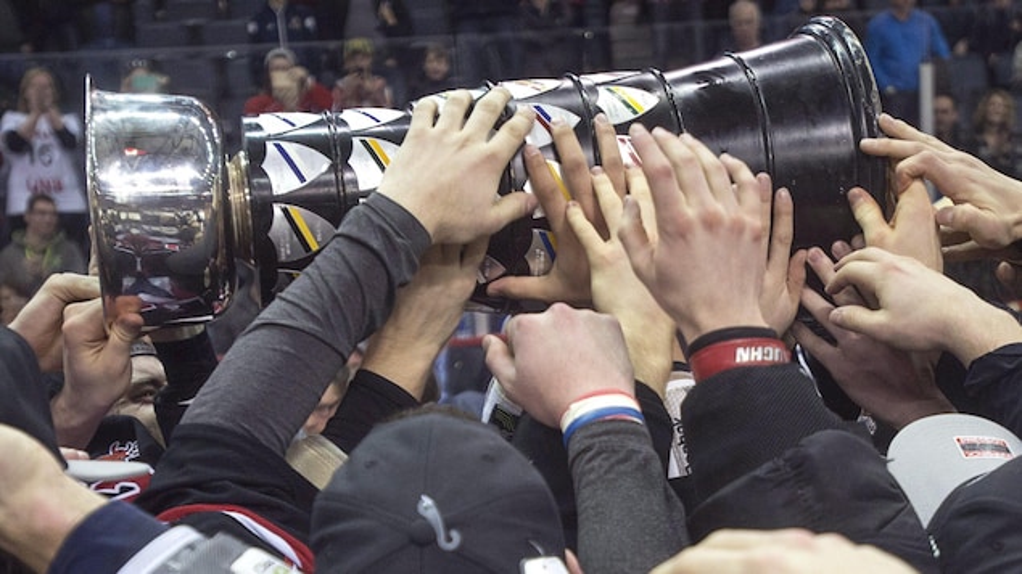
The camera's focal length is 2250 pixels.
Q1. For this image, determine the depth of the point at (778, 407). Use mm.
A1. 1791 millimeters

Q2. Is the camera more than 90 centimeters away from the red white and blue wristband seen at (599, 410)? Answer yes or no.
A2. yes

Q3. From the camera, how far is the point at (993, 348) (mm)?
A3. 2031 millimeters

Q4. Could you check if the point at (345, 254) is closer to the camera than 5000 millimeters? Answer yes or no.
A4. yes

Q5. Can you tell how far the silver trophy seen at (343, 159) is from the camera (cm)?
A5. 220.1 centimeters

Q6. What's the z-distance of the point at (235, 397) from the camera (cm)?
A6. 191.8 centimeters

